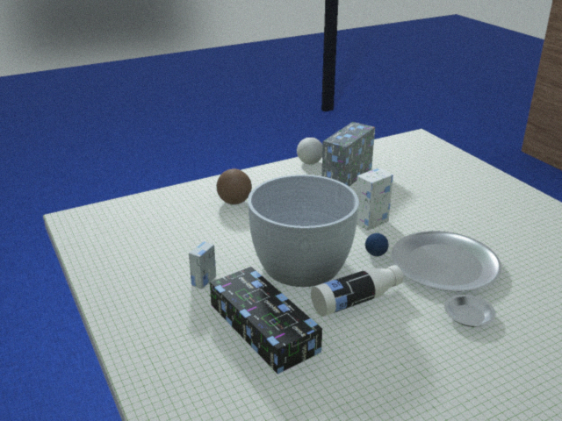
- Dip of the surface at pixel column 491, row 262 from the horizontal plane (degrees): 23
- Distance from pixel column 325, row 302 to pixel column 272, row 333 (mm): 106
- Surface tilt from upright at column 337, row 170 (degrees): 0
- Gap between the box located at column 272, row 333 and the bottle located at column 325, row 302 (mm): 44
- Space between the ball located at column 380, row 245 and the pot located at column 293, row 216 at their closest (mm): 34
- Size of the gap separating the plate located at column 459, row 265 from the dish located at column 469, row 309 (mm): 6
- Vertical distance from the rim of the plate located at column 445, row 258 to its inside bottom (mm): 10
